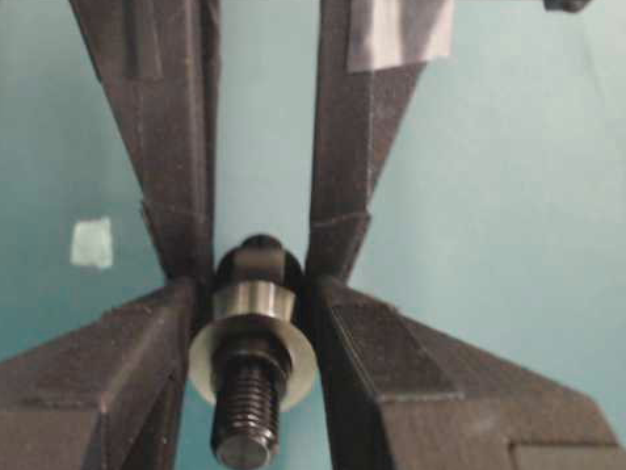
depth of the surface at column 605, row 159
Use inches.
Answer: 12.0
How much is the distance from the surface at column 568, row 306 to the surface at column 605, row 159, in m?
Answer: 0.068
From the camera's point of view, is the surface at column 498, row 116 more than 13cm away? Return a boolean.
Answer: true
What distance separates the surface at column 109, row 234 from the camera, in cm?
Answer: 24.3
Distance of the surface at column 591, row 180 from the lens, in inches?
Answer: 11.8
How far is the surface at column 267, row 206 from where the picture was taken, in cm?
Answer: 26.3
